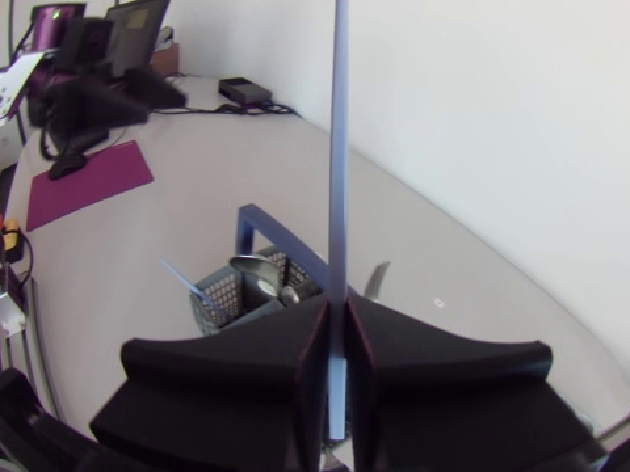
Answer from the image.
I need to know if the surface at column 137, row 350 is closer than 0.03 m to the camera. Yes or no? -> No.
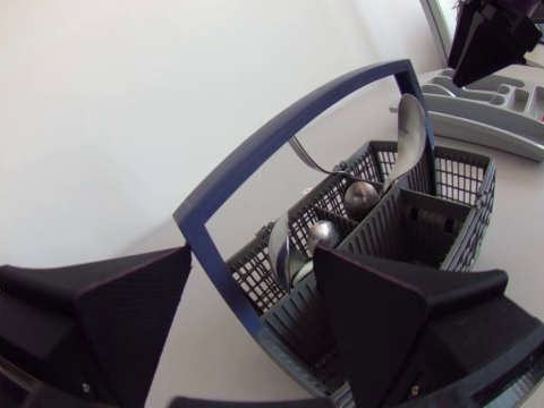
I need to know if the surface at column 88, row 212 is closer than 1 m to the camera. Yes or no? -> Yes.
